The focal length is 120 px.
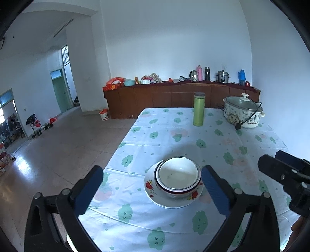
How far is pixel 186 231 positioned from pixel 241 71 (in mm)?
2980

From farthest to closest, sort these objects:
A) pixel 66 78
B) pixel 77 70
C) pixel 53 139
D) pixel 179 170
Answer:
pixel 66 78 → pixel 77 70 → pixel 53 139 → pixel 179 170

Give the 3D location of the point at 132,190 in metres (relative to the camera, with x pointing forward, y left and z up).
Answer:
(0.349, 0.061, -0.186)

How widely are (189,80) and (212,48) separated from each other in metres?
0.964

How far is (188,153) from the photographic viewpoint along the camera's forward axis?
0.462 m

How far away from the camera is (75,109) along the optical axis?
181.70 inches

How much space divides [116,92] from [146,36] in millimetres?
1551

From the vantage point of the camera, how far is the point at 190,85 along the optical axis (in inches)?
81.84

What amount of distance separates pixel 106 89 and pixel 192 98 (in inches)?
76.16

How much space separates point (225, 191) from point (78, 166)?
6.623 feet

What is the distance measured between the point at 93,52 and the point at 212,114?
3.431 m

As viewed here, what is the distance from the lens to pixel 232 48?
5.439 ft

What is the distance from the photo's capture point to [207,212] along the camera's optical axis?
0.247m

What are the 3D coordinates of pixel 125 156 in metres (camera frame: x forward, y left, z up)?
(0.498, 0.114, -0.101)

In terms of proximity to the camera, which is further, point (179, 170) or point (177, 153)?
point (177, 153)

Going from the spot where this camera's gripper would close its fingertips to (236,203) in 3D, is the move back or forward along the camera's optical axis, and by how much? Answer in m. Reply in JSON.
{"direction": "back", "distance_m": 0.077}

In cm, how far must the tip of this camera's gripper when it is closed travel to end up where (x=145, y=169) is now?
31.2

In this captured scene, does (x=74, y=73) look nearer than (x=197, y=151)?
No

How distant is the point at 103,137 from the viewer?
226.1 centimetres

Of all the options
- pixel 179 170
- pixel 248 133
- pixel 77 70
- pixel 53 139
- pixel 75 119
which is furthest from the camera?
pixel 75 119

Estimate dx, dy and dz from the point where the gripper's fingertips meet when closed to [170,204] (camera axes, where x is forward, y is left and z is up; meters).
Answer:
(0.130, -0.047, -0.147)

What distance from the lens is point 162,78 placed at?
8.263 ft

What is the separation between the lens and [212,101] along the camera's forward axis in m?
2.106

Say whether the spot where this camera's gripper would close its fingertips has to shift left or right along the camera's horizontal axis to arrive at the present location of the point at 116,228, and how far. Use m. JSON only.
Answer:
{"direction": "left", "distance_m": 0.097}

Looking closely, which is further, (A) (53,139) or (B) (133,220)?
(A) (53,139)

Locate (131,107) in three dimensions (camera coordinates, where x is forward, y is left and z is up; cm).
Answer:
(266.6, 45.3, 58.6)

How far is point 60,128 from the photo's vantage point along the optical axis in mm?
3044
